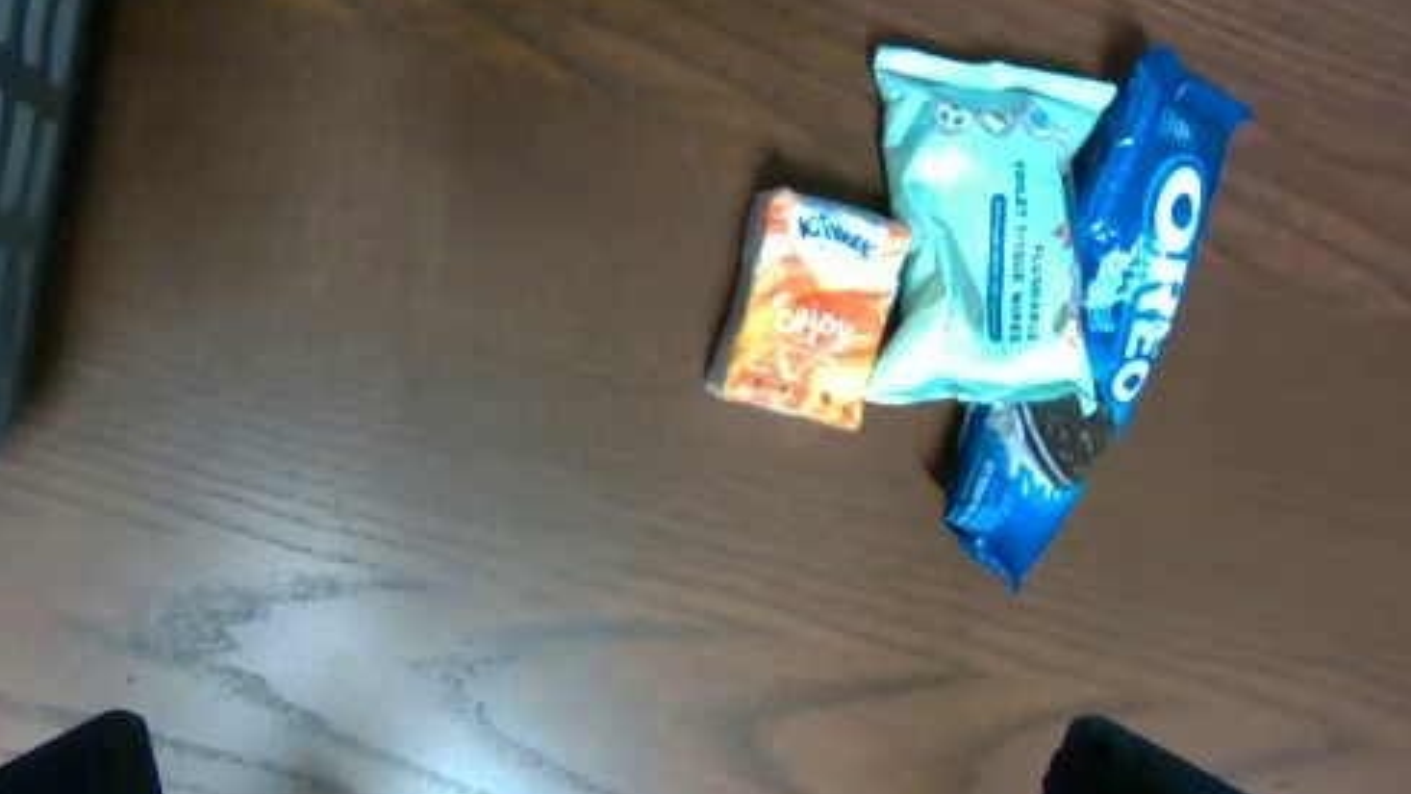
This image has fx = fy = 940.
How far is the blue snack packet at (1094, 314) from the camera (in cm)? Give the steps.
Actual size: about 18.7 cm
Opposite edges: (981, 562), (1202, 82)
Apparent size = sqrt((1202 - 981)^2 + (562 - 82)^2) = 528 px
Depth = focal length * actual size / apparent size = 940 * 18.7 / 528 = 33.3 cm
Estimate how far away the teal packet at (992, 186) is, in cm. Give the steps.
Actual size: about 11.7 cm
Opposite edges: (987, 402), (995, 64)
Apparent size = sqrt((995 - 987)^2 + (402 - 64)^2) = 338 px
Depth = focal length * actual size / apparent size = 940 * 11.7 / 338 = 32.5 cm
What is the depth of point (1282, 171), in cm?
36.9
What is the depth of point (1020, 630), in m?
0.375
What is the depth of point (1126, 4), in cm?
34.9
